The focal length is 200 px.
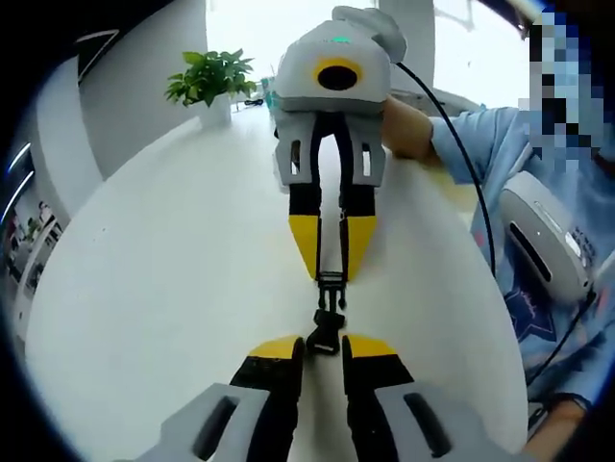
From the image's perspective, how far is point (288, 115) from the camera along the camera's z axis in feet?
0.421

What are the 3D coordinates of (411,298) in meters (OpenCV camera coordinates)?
(0.075, 0.045, 0.143)

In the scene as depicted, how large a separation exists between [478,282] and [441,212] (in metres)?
0.101

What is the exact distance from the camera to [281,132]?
131 millimetres

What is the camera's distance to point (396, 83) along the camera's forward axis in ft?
3.761

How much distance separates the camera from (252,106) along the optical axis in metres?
0.913

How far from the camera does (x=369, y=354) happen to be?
0.084m

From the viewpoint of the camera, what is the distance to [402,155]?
314mm

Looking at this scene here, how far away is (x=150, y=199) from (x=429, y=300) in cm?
44.5

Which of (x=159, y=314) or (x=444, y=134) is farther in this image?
(x=444, y=134)

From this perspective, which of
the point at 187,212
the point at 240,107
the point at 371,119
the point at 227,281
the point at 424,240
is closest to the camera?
the point at 371,119

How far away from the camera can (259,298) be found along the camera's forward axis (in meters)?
0.151

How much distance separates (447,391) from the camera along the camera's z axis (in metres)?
0.089

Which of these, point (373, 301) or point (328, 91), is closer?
point (328, 91)

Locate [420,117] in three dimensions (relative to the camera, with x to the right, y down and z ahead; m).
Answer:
(0.169, -0.201, 0.255)

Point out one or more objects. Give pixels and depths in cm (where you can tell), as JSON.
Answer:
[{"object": "potted plant", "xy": [210, 78]}, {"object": "white table", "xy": [163, 290], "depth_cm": 15.5}]

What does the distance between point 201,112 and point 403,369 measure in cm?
90.6

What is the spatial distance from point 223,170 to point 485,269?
0.403m
